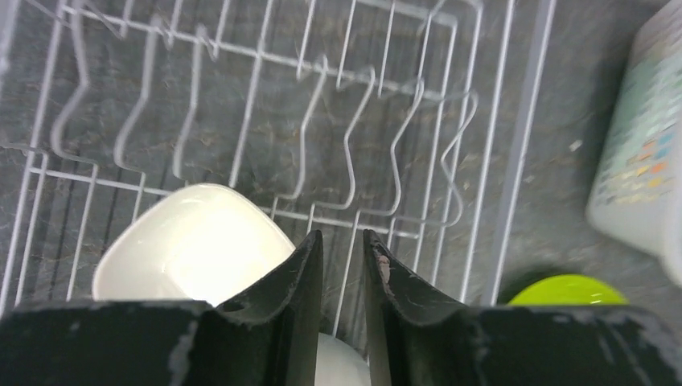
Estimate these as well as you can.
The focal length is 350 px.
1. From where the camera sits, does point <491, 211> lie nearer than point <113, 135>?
no
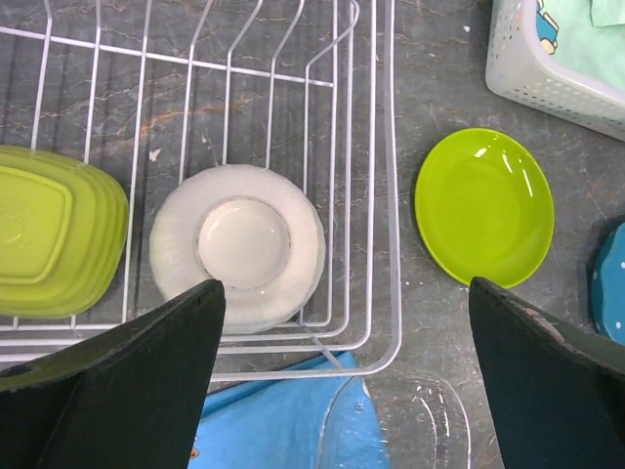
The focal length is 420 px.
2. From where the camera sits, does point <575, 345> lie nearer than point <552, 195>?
yes
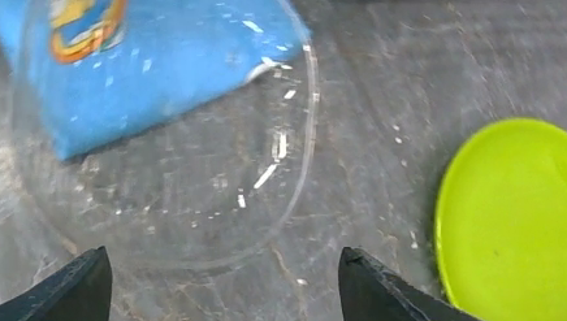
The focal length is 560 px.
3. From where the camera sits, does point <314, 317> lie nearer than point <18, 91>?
no
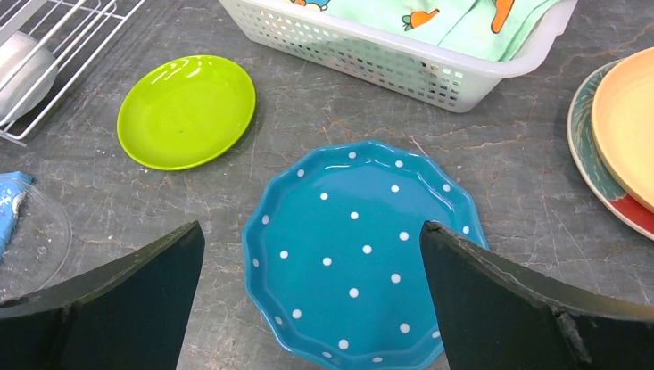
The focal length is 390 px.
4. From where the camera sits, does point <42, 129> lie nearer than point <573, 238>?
no
